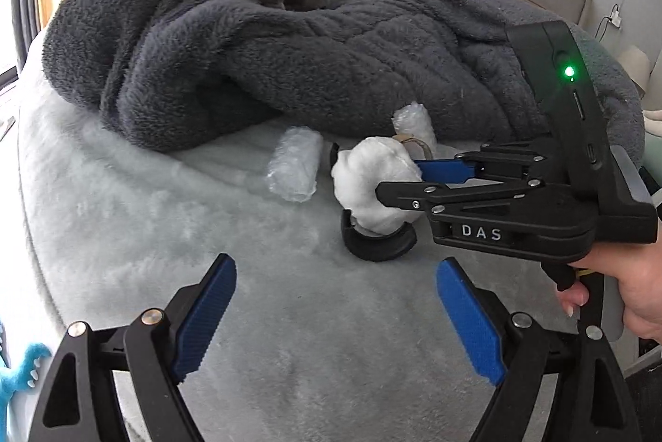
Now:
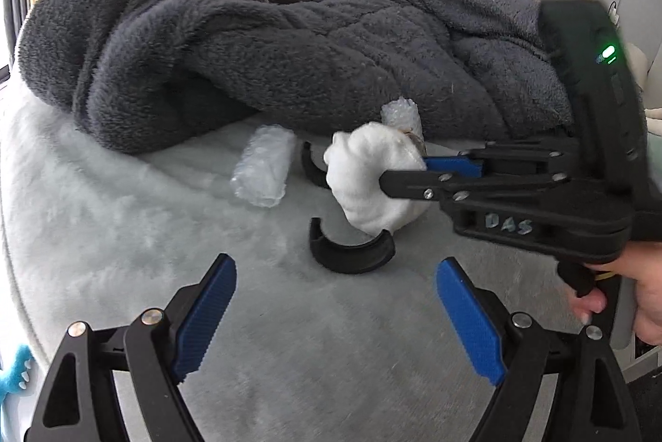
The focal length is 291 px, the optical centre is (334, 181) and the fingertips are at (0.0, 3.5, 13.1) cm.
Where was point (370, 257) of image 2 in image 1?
[394, 246]
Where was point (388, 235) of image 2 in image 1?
[409, 227]
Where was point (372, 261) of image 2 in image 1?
[395, 249]
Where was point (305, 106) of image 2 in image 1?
[330, 108]
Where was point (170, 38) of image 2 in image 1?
[206, 42]
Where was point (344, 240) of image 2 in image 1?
[369, 232]
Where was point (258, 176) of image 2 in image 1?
[292, 173]
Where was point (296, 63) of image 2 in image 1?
[322, 69]
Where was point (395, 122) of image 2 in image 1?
[400, 127]
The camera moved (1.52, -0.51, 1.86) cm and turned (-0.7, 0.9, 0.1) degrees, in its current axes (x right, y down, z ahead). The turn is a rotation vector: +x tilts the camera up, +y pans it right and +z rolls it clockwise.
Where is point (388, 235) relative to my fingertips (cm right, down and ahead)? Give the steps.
Match in image 1: (409, 227)
Lens distortion: too large to triangulate
Depth by eye ≈ 17.1 cm
Right of the camera = (x - centre x) · depth / focal length = (388 - 334) · 17.1 / 291 = 3.2 cm
Down from the camera = (y - centre y) · depth / focal length = (235 - 181) · 17.1 / 291 = 3.2 cm
From the fingertips = (right, down, depth) - fingertips = (3.2, 3.2, 17.1) - (0.0, 3.5, 13.1) = (3.2, -0.3, 4.0) cm
Is that point where the fingertips would close? no
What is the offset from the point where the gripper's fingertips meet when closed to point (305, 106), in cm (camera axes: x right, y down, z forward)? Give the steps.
Match in image 1: (330, 108)
Lens distortion: small
Without the rotation = (330, 108) rotated by (0.7, -0.9, -0.1) degrees = (325, 104)
Disparity in x = 325 - 305 = 20 px
Pixels from centre = 325 - 334 = -9 px
Depth = (focal length · move right - pixels from centre · move ahead) / disparity = (291 · 1.52 - (-9) · 1.86) / 20 = (442.32 - (-16.74)) / 20 = 459.06 / 20 = 23.0 cm
Right of the camera ≈ -2.4 cm
Down from the camera ≈ -6.1 cm
From the fingertips = (right, down, depth) - fingertips = (-2.4, -6.1, 23.0) - (0.0, 3.5, 13.1) = (-2.4, -9.6, 9.9) cm
Is that point where the fingertips would close? no
